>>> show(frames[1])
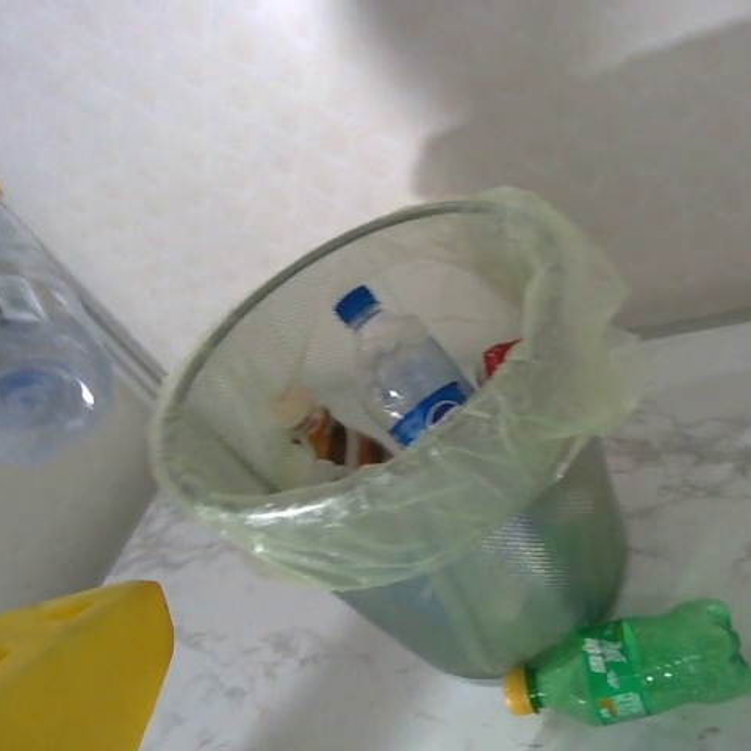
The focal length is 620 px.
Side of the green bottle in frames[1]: right.
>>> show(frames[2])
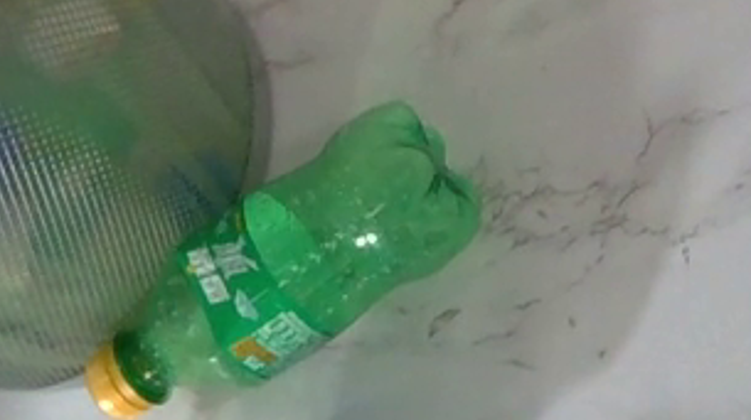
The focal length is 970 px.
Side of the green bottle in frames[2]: left.
